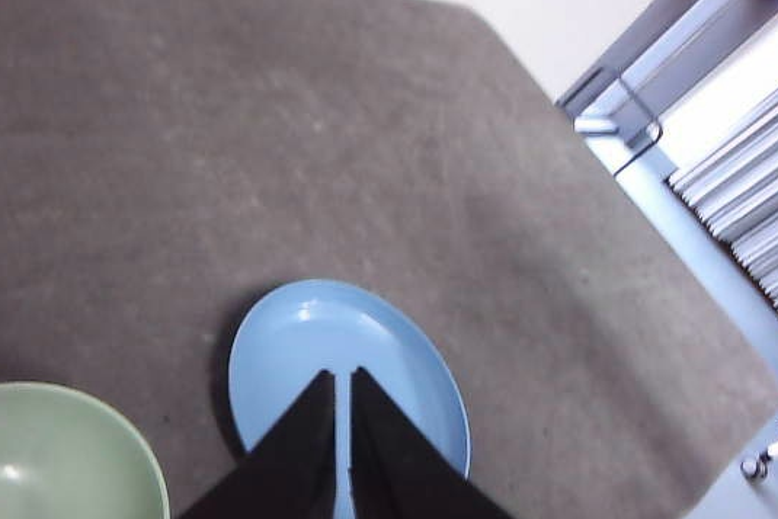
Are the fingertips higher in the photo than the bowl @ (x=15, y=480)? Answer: Yes
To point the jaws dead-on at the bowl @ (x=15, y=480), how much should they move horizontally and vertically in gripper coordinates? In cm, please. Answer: 17.5 cm left / 17.6 cm down
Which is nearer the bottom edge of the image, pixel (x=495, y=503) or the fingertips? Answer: Pixel (x=495, y=503)
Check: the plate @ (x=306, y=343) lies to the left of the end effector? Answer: Yes
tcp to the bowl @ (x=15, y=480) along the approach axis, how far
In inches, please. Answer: 7.0 in
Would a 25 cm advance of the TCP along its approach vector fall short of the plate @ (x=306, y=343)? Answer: Yes
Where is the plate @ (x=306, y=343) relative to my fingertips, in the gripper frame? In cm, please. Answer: 3.0 cm left / 18.9 cm down / 34.0 cm forward
